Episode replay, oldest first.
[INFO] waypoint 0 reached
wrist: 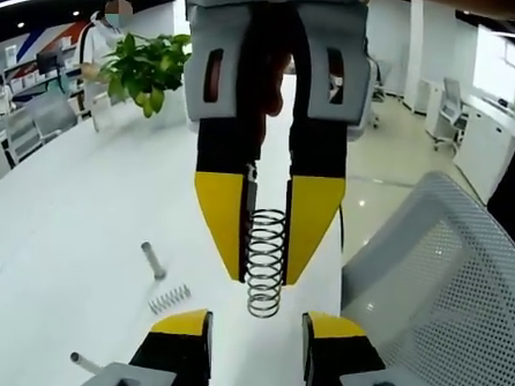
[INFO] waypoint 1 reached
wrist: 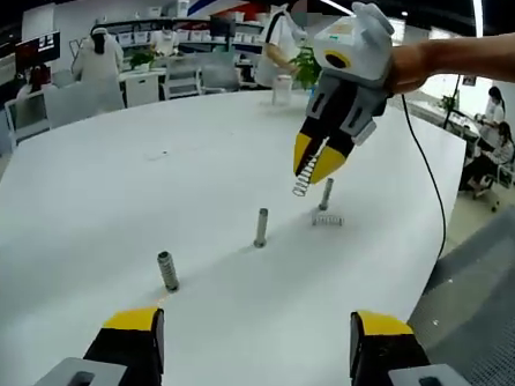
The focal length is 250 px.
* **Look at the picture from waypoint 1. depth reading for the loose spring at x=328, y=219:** 39 cm.
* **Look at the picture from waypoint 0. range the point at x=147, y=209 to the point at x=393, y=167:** 236 cm.
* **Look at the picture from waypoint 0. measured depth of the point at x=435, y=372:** 14 cm.
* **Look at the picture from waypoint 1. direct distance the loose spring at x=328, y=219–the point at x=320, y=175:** 15 cm.
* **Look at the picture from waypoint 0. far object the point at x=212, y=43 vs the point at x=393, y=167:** The point at x=393, y=167.
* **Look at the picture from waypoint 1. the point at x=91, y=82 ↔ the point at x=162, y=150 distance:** 93 cm.
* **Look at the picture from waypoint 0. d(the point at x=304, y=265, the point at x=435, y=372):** 21 cm.
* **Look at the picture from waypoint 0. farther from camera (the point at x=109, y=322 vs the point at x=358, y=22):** The point at x=109, y=322.
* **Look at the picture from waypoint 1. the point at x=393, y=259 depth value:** 32 cm.
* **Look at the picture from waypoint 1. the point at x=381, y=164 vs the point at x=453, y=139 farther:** The point at x=453, y=139.
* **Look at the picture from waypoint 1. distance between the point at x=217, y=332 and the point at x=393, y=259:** 27 cm.
